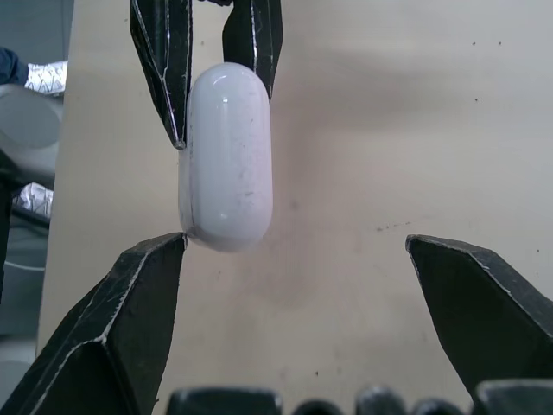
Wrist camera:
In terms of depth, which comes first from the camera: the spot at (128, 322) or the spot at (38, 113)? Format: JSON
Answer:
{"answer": "spot at (128, 322)"}
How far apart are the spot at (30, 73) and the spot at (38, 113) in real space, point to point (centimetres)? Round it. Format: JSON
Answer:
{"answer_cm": 79}
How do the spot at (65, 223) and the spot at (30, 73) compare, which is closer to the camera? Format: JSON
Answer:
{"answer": "spot at (65, 223)"}
